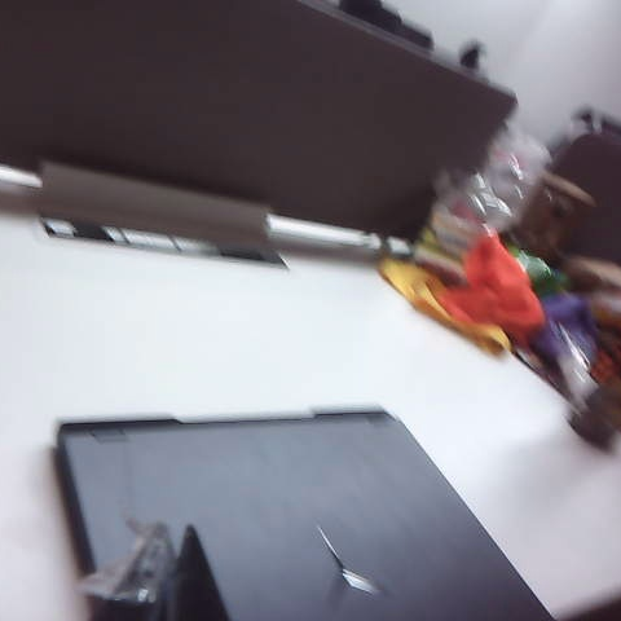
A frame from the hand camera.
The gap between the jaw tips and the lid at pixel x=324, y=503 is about 42.2 centimetres.
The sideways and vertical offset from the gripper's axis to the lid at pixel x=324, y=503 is 8.5 centimetres to the right and 29.7 centimetres down.
